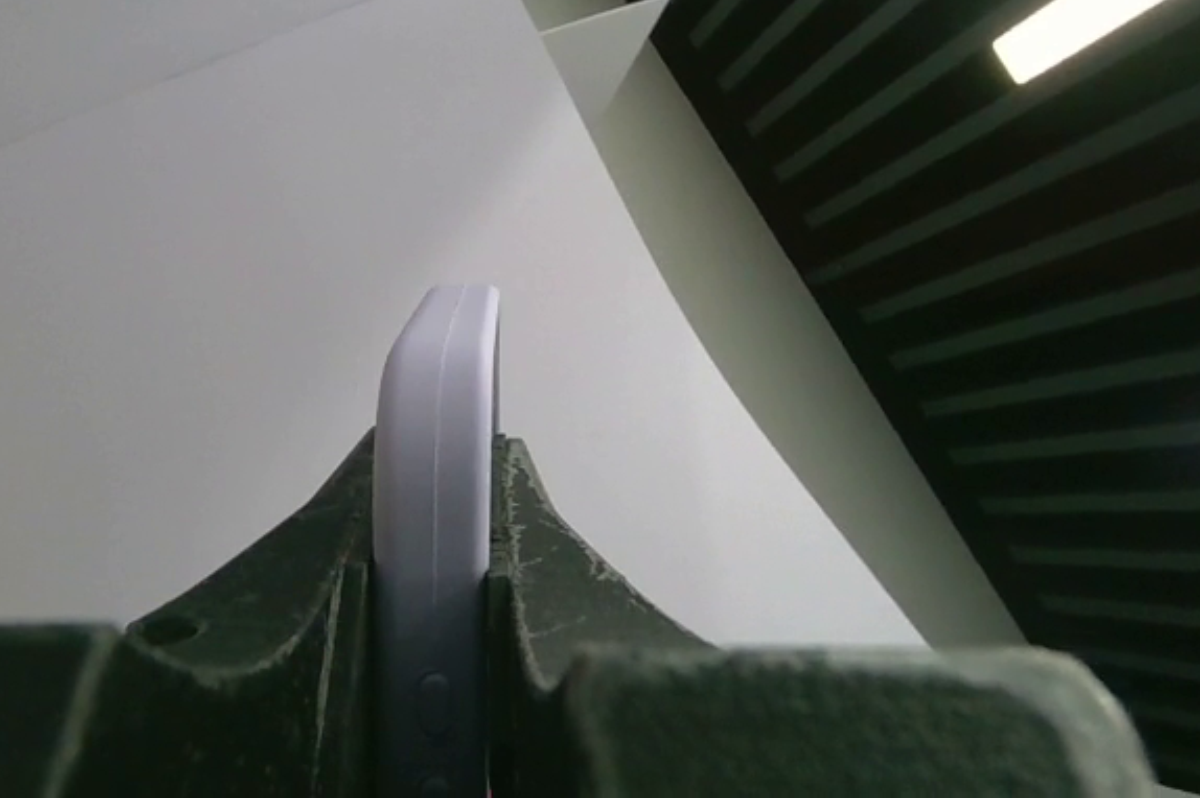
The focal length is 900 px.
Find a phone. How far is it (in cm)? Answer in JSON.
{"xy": [442, 385], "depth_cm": 10.4}
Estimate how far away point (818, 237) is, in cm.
252.7
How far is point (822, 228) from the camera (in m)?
2.497
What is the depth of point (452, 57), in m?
1.008
